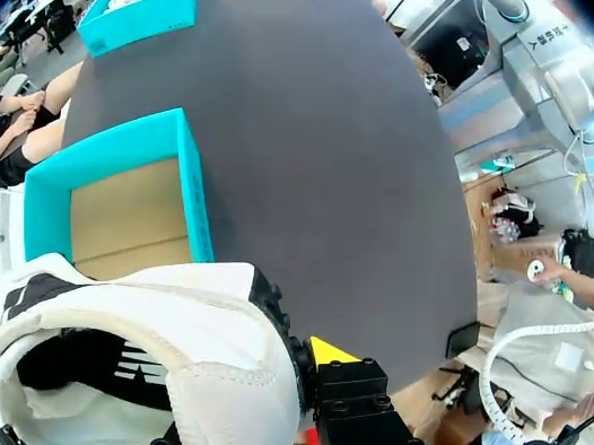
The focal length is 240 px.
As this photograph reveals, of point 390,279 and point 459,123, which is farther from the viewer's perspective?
point 459,123

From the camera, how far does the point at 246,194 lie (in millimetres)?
404

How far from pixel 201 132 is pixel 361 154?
0.319m

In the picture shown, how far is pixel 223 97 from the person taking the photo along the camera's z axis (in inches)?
16.42

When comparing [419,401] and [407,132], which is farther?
[419,401]

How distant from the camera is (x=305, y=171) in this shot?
0.436 m

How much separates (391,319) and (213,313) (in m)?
0.469

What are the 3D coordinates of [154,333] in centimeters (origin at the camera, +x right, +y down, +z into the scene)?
(-4.0, 3.0, 5.2)

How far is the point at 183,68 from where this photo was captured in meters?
0.405

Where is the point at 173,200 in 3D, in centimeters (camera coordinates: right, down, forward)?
(-20.8, -4.1, 36.6)

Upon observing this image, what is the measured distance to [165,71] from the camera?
395 millimetres

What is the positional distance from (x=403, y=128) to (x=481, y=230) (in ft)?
5.637

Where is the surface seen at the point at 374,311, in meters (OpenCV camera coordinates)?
(0.156, 0.173, 0.435)

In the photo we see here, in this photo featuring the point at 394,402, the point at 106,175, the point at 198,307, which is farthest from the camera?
the point at 394,402

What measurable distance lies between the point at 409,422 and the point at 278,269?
6.329 feet

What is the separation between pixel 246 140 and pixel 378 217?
0.295m

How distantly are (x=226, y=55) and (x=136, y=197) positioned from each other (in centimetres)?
36.8

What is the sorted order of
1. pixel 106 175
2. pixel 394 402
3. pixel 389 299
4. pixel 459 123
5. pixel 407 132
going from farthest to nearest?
1. pixel 394 402
2. pixel 459 123
3. pixel 407 132
4. pixel 389 299
5. pixel 106 175

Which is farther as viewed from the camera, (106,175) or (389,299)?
(389,299)

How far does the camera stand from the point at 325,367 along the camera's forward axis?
0.080 m

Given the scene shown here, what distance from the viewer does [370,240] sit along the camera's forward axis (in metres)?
0.451

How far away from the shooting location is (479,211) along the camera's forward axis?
5.293 ft

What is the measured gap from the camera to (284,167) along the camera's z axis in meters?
0.427
